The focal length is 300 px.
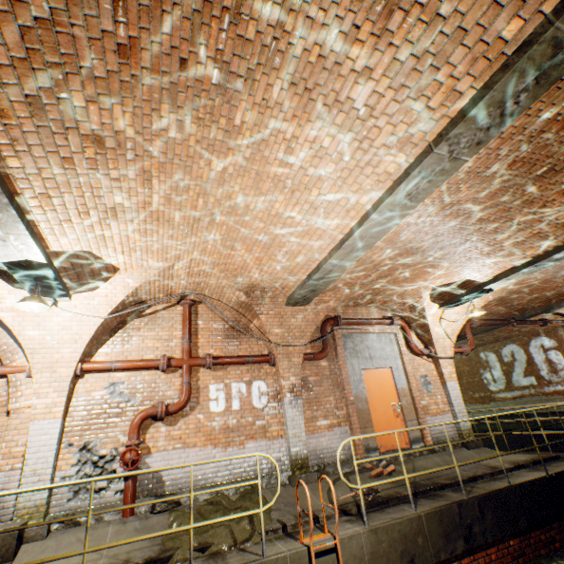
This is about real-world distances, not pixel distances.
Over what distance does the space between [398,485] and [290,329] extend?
13.7ft

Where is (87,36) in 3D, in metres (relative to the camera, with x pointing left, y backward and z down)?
(1.55, -2.46, -1.95)

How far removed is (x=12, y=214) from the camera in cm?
360

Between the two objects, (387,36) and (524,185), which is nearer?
(387,36)

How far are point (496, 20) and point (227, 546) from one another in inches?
281

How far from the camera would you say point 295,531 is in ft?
16.6

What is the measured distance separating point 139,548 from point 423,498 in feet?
17.3

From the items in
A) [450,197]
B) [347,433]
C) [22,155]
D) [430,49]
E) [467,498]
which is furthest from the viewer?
[347,433]

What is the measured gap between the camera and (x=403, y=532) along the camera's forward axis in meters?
4.95

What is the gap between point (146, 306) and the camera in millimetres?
6651

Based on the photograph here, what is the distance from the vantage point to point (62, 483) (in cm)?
385

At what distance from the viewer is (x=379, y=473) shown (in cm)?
704

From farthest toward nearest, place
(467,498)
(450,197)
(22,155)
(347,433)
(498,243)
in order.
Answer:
(347,433) > (498,243) > (467,498) > (450,197) > (22,155)

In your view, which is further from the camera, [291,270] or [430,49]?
[291,270]

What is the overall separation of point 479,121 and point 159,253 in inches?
198

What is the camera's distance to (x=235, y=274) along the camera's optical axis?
21.4 feet

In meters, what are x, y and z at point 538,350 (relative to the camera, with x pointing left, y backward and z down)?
(-12.93, -15.23, 3.47)

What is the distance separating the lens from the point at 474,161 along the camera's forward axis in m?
4.04

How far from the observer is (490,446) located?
48.9 feet

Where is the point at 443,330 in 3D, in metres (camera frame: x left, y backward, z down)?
(-5.16, -9.65, 1.56)

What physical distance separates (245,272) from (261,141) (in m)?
3.21

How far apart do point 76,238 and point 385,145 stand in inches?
176

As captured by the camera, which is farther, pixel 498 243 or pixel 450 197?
pixel 498 243
